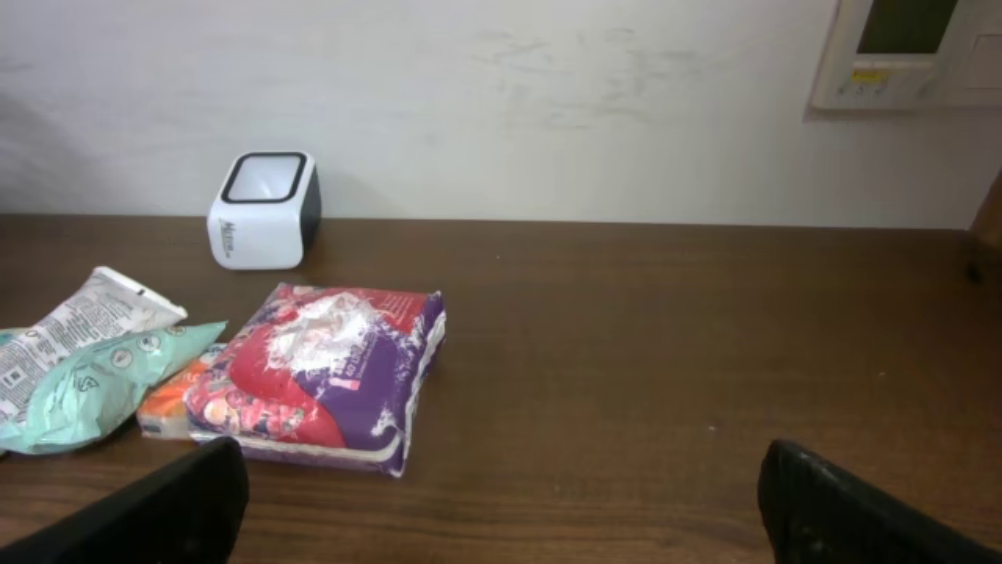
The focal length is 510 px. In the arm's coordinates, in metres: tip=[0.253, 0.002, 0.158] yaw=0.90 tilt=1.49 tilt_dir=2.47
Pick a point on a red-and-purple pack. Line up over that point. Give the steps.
Red-and-purple pack: at (307, 389)
Spot straight below the gripper: below the image
Error right in the image ≈ -0.104 m
Error up in the image ≈ 0.145 m
Image right, in the arm's axes = (cos(yaw), sin(yaw)) = (cos(0.90), sin(0.90)) = (0.622, 0.783)
Image up, in the arm's axes = (-sin(yaw), cos(yaw)) = (-0.783, 0.622)
Move = error right × image right + error up × image up = -0.104 × (0.622, 0.783) + 0.145 × (-0.783, 0.622) = (-0.178, 0.009) m
Goal = tip + move = (0.253, 0.002) + (-0.178, 0.009) = (0.075, 0.011) m
Length of the move = √((-0.178)² + 0.009²) = 0.178 m
Lined up already (within 0.02 m)? 0.178 ≥ 0.02, so no
